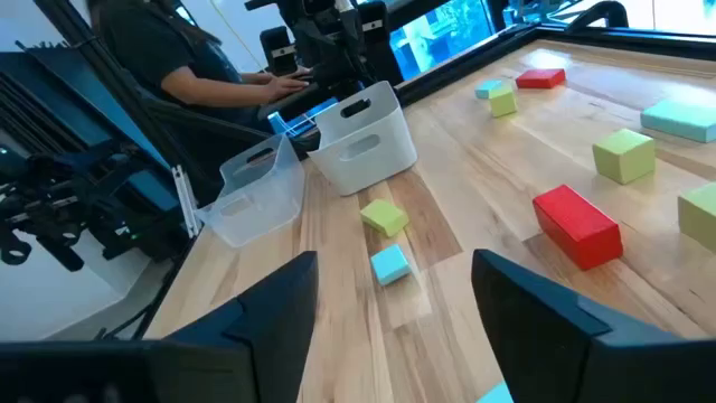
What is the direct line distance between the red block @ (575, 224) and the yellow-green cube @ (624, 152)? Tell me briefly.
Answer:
Around 0.088 m.
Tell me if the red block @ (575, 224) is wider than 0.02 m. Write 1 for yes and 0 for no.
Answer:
1
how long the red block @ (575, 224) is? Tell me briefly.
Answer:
Roughly 0.065 m.
